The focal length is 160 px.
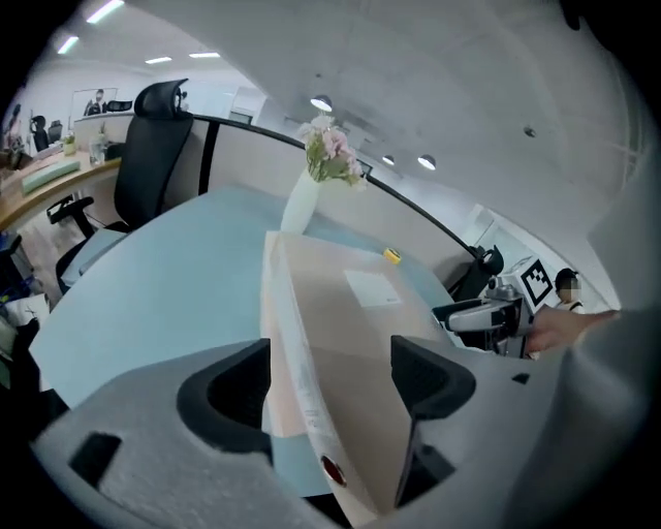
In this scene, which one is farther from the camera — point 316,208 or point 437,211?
point 437,211

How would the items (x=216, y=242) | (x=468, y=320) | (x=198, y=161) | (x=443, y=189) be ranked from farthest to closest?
(x=443, y=189) → (x=198, y=161) → (x=216, y=242) → (x=468, y=320)

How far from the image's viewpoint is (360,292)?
189 mm

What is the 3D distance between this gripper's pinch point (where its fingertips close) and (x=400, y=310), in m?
0.12

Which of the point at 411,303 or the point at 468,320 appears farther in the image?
the point at 411,303

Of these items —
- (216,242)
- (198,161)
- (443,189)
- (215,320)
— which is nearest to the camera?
(215,320)

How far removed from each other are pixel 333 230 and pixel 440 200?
5461 millimetres

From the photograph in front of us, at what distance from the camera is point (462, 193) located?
3440 mm

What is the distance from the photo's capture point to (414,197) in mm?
5417

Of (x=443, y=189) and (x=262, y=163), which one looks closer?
(x=262, y=163)

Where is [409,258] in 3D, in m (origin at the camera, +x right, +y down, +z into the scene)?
(0.466, -0.014, 0.840)

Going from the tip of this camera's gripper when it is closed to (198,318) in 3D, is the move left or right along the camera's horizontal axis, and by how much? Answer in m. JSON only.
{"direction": "left", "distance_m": 0.191}

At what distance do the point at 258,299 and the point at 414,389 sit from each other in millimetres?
251

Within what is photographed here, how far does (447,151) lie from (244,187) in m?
5.90

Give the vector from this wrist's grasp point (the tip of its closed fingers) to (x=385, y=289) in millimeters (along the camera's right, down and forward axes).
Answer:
(75, -11, 109)

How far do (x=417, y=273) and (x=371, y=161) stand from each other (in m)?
7.15

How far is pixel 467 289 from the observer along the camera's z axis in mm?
775

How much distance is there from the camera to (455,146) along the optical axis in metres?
3.02

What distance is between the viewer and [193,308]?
0.18 m

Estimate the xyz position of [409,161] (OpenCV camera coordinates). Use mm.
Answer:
(3410, -4224, 5497)

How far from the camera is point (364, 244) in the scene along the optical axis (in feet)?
2.18

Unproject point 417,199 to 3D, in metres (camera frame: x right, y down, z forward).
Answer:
(3.410, -2.359, 5.279)

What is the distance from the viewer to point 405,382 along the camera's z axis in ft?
0.20

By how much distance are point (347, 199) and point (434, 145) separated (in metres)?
5.57

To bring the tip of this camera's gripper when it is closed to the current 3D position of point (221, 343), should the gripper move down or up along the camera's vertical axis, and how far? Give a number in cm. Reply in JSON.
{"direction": "down", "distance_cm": 5.5}

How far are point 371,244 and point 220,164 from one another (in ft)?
2.55

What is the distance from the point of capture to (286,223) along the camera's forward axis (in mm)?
401
